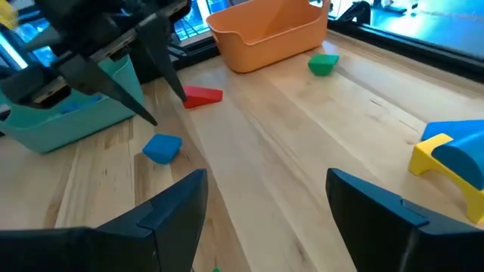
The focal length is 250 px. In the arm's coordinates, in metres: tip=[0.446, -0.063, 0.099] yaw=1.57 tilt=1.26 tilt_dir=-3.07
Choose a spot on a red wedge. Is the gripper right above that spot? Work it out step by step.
Red wedge: at (202, 96)
Going straight down, the gripper lands: below the image
Offset right in the image ≈ -0.100 m
Offset up in the image ≈ 0.253 m
Image right, in the arm's axes = (cos(yaw), sin(yaw)) = (cos(1.57), sin(1.57)) = (0.001, 1.000)
Image up, in the arm's axes = (-sin(yaw), cos(yaw)) = (-1.000, 0.001)
Move = offset right · image right + offset up · image up = -0.100 · (0.001, 1.000) + 0.253 · (-1.000, 0.001) = (-0.253, -0.100) m
New position = tip + move = (0.446, -0.063) + (-0.253, -0.100) = (0.193, -0.163) m
Distance to move = √((-0.253)² + (-0.100)²) = 0.272 m
Lined up (within 0.02 m)? 0.272 ≥ 0.02, so no
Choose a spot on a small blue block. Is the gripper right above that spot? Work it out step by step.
Small blue block: at (162, 148)
Going straight down, the gripper lands: below the image
Offset right in the image ≈ -0.131 m
Offset up in the image ≈ 0.141 m
Image right, in the arm's axes = (cos(yaw), sin(yaw)) = (cos(1.57), sin(1.57)) = (0.001, 1.000)
Image up, in the arm's axes = (-sin(yaw), cos(yaw)) = (-1.000, 0.001)
Move = offset right · image right + offset up · image up = -0.131 · (0.001, 1.000) + 0.141 · (-1.000, 0.001) = (-0.141, -0.131) m
New position = tip + move = (0.446, -0.063) + (-0.141, -0.131) = (0.305, -0.194) m
Distance to move = √((-0.141)² + (-0.131)²) = 0.192 m
Lined up (within 0.02 m)? 0.192 ≥ 0.02, so no
